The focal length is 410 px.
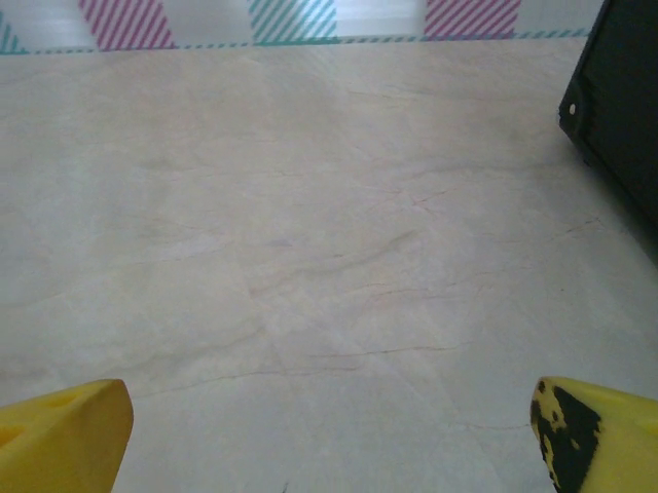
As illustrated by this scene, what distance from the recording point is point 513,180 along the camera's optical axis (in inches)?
9.70

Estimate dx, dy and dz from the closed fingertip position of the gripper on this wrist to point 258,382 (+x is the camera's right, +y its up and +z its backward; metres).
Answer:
(-0.030, -0.023, -0.081)

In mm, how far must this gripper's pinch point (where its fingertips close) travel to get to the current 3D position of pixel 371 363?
87

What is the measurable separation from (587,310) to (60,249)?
28.1 cm

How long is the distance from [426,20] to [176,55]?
25.0 cm

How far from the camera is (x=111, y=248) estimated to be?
230 mm

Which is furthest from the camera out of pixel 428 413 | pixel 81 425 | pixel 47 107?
pixel 47 107

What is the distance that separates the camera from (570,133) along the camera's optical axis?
9.70 inches

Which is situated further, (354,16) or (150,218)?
(354,16)

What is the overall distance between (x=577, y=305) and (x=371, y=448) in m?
0.117

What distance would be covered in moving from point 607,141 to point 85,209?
0.309 metres

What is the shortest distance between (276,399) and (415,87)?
26.6 cm

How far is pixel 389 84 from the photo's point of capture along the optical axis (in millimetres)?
331

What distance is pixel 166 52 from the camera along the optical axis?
1.316 feet

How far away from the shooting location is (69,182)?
10.77 inches

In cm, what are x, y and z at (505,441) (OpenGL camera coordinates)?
(6.9, -7.3, -15.2)

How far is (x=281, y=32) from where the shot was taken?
41.3 centimetres

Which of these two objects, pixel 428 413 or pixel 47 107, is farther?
pixel 47 107

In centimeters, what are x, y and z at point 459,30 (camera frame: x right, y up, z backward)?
(13.5, 21.9, -40.2)

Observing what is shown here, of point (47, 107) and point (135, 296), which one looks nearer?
point (135, 296)

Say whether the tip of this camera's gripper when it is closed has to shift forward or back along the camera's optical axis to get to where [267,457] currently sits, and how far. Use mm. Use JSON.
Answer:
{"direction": "forward", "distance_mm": 61}

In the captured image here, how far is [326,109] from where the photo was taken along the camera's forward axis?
31.2 cm

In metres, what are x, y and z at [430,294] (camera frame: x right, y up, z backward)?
(0.052, -0.023, -0.197)

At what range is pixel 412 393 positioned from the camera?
16.6cm

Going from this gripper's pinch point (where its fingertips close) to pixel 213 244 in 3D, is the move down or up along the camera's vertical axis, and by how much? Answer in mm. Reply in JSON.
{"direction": "up", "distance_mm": 37}

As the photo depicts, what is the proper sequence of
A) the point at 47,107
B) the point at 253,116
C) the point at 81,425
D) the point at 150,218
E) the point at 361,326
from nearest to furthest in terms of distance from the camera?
the point at 81,425, the point at 361,326, the point at 150,218, the point at 253,116, the point at 47,107

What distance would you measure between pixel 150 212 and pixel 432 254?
0.558 ft
